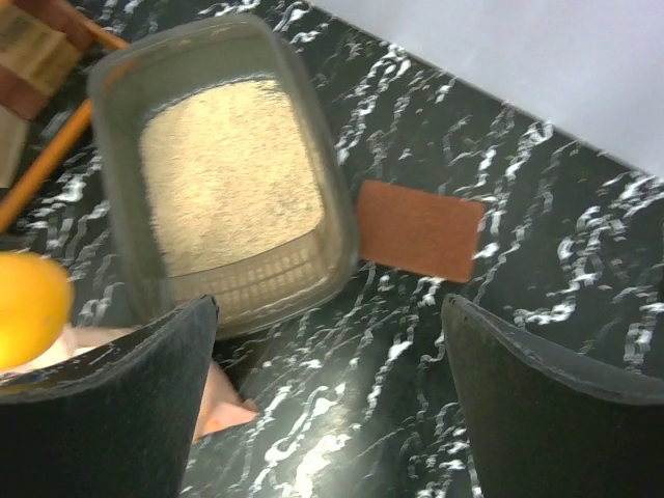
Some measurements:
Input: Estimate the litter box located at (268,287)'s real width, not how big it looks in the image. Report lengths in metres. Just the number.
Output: 0.250
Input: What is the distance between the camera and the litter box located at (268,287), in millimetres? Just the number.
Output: 420
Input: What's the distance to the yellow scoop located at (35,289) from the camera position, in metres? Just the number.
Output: 0.191
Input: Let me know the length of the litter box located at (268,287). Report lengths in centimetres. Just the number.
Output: 35.1
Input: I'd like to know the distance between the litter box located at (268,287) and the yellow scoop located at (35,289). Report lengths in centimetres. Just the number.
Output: 24.1
